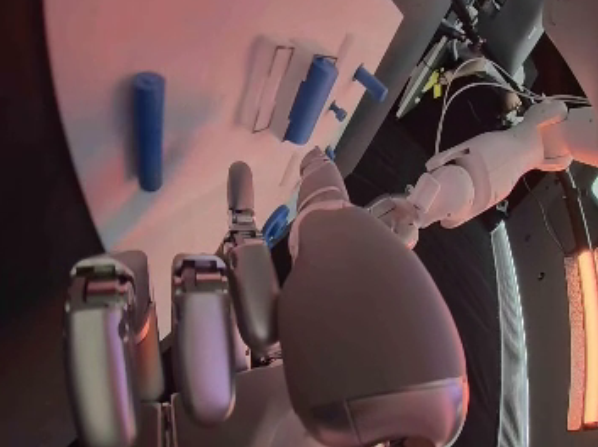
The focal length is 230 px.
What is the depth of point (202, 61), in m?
0.100
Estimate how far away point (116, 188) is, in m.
0.103
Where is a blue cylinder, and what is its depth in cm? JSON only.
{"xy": [149, 88], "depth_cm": 7.5}
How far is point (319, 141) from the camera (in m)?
0.299
